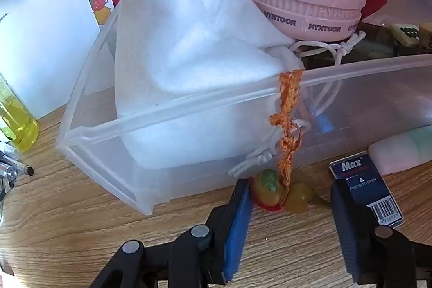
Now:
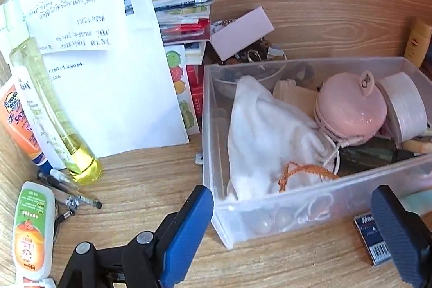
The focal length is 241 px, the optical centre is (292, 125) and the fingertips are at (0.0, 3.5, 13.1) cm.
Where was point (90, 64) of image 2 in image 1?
[12, 12]
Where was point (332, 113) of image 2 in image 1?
out of view
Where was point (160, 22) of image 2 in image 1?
out of view
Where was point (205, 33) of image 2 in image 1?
out of view
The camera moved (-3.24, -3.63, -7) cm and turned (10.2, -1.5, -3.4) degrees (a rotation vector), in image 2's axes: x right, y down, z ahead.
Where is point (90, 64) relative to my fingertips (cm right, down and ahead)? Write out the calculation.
Match in image 1: (12, 12)
Lens distortion: too large to triangulate
Depth ≈ 16.0 cm
Right of the camera ≈ -19.0 cm
Down from the camera ≈ -5.7 cm
From the fingertips = (right, down, depth) − fingertips = (-19.0, -5.7, 16.0) − (0.0, 3.5, 13.1) = (-19.0, -9.2, 2.9) cm
Would the fingertips close on that exact spot? no
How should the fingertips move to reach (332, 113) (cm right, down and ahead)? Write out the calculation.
Match in image 1: out of view, so can't triangulate
Depth ≈ 18.8 cm
Right of the camera = (x − centre x) × depth / focal length = (332 − 292) × 18.8 / 241 = 3.1 cm
Down from the camera = (y − centre y) × depth / focal length = (113 − 125) × 18.8 / 241 = -0.9 cm
From the fingertips = (right, down, depth) − fingertips = (3.1, -0.9, 18.8) − (0.0, 3.5, 13.1) = (3.1, -4.4, 5.7) cm
Would the fingertips close on that exact spot? no
